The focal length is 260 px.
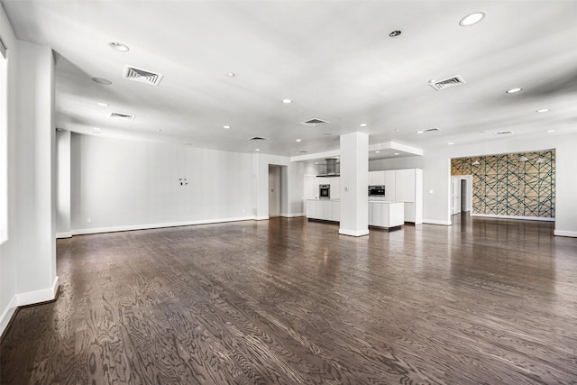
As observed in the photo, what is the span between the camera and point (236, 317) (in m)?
2.43

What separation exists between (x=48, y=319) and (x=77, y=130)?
19.1ft

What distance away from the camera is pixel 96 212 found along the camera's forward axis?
23.6 ft

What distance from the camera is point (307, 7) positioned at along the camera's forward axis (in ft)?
6.94

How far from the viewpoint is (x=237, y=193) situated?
10148 mm

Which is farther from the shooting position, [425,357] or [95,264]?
[95,264]

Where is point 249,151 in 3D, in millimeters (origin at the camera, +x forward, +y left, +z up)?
(10070, 1526, 1579)

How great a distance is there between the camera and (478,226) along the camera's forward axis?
8.69 m

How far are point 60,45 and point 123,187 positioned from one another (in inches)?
221

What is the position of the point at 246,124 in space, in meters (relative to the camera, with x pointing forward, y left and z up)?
(5.93, 0.96, 1.55)

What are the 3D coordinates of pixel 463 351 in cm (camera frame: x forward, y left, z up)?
(190, -129, -117)

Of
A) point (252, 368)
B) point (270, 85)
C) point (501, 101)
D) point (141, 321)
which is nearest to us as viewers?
point (252, 368)

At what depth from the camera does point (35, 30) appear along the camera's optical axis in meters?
2.47

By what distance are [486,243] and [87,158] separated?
10.2 metres

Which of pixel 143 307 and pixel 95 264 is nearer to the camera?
pixel 143 307

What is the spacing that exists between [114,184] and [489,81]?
878cm

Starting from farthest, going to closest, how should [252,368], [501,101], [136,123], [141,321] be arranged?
[136,123]
[501,101]
[141,321]
[252,368]

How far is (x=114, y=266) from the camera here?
4.13 metres

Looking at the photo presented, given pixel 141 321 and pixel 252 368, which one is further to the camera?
pixel 141 321

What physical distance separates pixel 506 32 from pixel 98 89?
5156 mm

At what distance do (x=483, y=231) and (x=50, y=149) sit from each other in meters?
9.88

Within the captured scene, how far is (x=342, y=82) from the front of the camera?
11.7 feet

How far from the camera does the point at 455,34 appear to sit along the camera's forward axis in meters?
2.46
